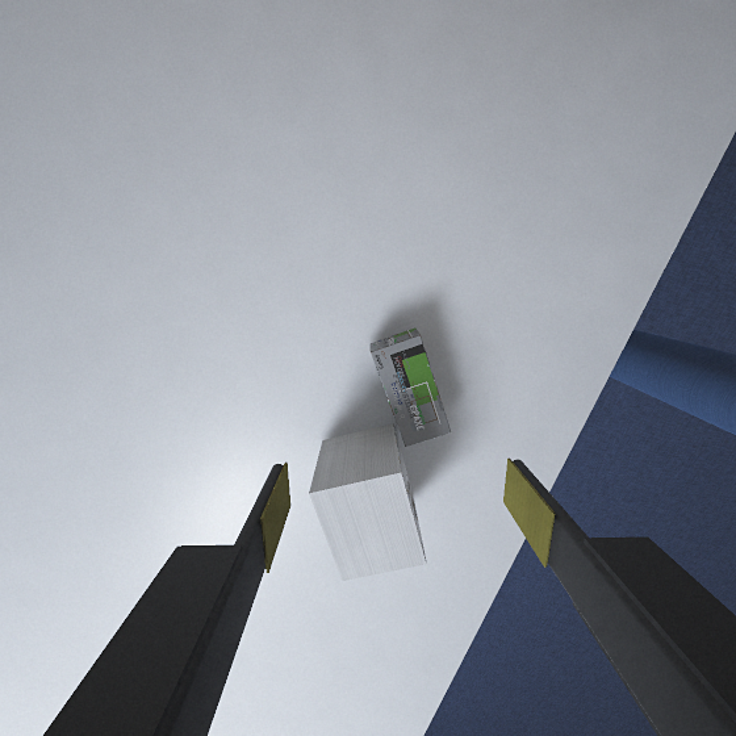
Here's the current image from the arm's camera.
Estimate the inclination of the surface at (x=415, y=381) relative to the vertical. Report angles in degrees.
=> 90°
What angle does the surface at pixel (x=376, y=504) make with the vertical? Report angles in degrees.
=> 90°
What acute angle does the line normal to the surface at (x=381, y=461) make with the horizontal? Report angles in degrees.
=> 0°
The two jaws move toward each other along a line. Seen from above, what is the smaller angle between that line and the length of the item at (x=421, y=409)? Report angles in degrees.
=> 71°
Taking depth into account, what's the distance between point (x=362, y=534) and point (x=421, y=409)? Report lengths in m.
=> 0.11 meters
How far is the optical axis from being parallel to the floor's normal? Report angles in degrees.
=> 18°
